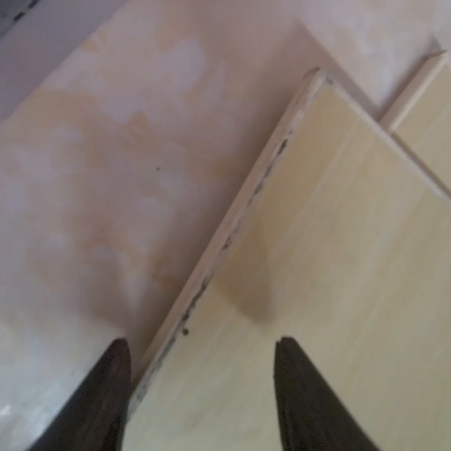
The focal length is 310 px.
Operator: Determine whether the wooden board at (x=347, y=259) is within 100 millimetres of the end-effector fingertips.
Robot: yep
